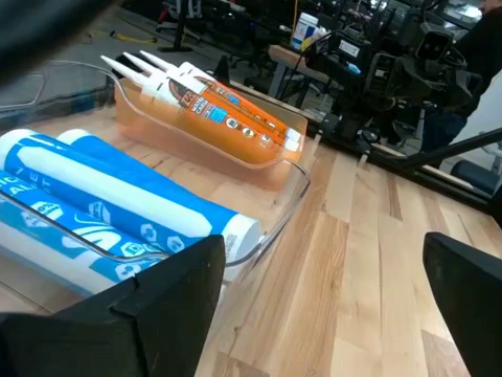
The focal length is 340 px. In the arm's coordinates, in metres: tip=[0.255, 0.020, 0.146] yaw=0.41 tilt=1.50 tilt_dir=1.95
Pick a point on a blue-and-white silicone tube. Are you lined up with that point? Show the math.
Blue-and-white silicone tube: at (134, 199)
Going straight down, the gripper lands: below the image
Gap right in the image ~ -0.104 m
Gap up in the image ~ 0.128 m
Image right, in the arm's axes = (cos(yaw), sin(yaw)) = (cos(0.41), sin(0.41)) = (0.917, 0.399)
Image up, in the arm's axes = (-sin(yaw), cos(yaw)) = (-0.399, 0.917)
Move = gap right * image right + gap up * image up = -0.104 * (0.917, 0.399) + 0.128 * (-0.399, 0.917) = (-0.146, 0.076) m
Goal = tip + move = (0.255, 0.020) + (-0.146, 0.076) = (0.109, 0.096) m
Length of the move = sqrt((-0.146)**2 + 0.076**2) = 0.165 m
Lined up (within 0.02 m)? 0.165 >= 0.02, so no
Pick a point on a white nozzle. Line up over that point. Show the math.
White nozzle: at (132, 74)
Going straight down, the gripper lands: below the image
Gap right in the image ~ -0.219 m
Gap up in the image ~ 0.372 m
Image right, in the arm's axes = (cos(yaw), sin(yaw)) = (cos(0.41), sin(0.41)) = (0.917, 0.399)
Image up, in the arm's axes = (-sin(yaw), cos(yaw)) = (-0.399, 0.917)
Move = gap right * image right + gap up * image up = -0.219 * (0.917, 0.399) + 0.372 * (-0.399, 0.917) = (-0.349, 0.254) m
Goal = tip + move = (0.255, 0.020) + (-0.349, 0.254) = (-0.094, 0.274) m
Length of the move = sqrt((-0.349)**2 + 0.254**2) = 0.432 m
Lined up before the move (within 0.02 m)? 0.432 >= 0.02, so no
